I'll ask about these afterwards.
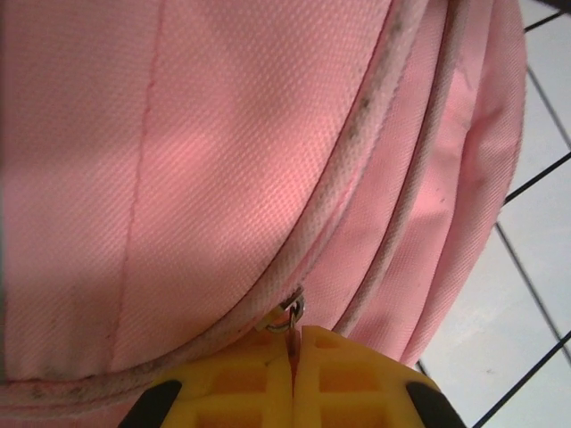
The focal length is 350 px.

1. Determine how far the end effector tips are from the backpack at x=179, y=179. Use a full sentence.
The gap from the gripper tips to the backpack at x=179, y=179 is around 5.5 centimetres.
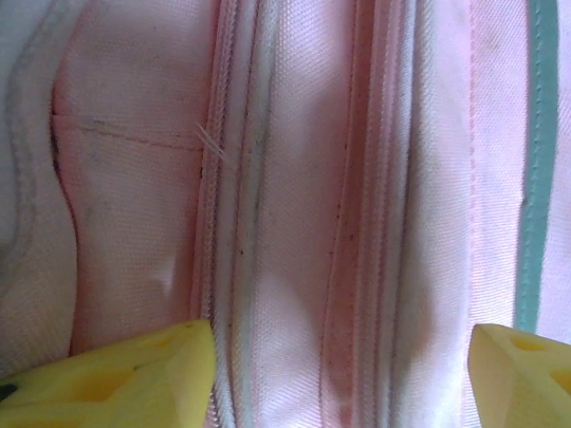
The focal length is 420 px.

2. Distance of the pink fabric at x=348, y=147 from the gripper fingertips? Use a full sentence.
The pink fabric at x=348, y=147 sits 4.7 centimetres from the gripper's fingertips.
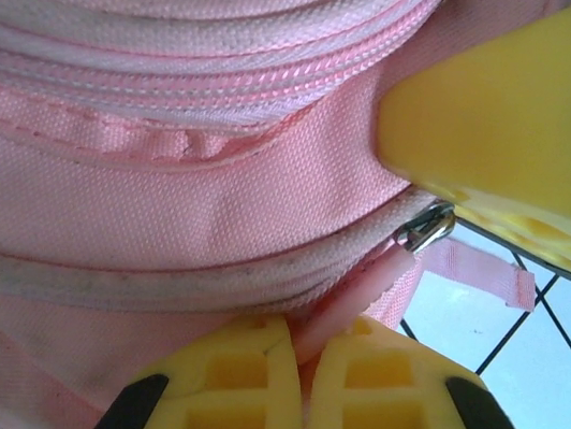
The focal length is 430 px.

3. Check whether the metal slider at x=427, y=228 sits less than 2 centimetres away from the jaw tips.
No.
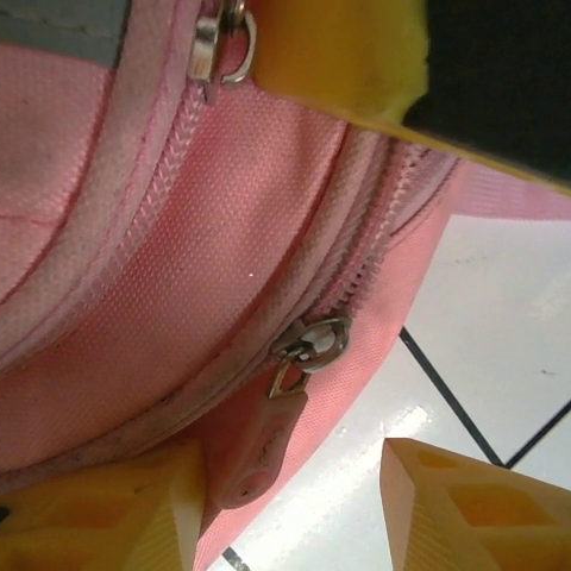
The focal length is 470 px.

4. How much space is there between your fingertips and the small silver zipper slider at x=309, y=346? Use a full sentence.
The straight-line distance between the gripper tips and the small silver zipper slider at x=309, y=346 is 2.8 centimetres.
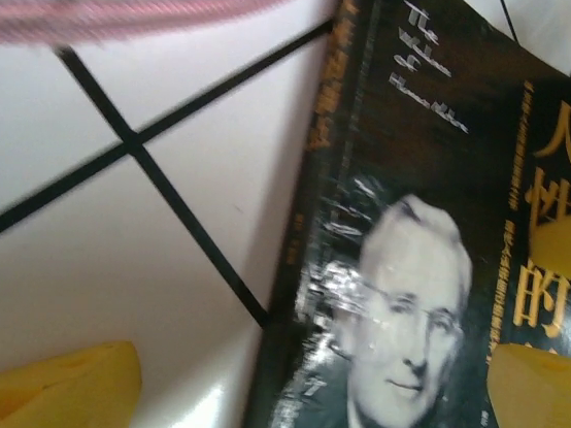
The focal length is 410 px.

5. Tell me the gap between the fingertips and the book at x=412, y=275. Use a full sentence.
The separation between the fingertips and the book at x=412, y=275 measures 5.8 centimetres.
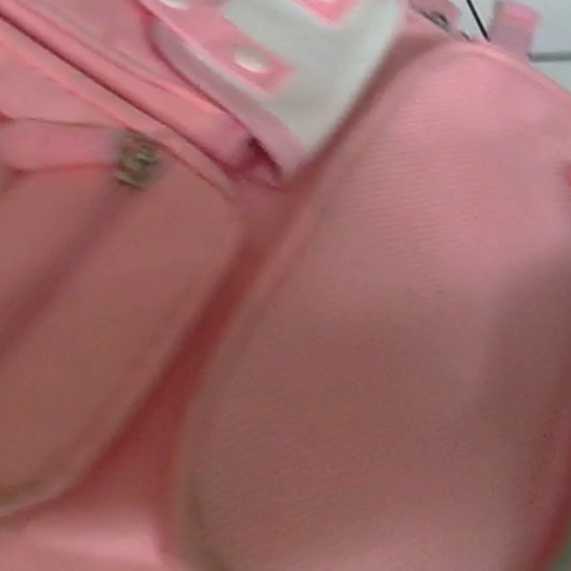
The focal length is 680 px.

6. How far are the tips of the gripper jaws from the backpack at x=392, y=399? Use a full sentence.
Measured from the fingertips, the backpack at x=392, y=399 is 9.0 centimetres away.
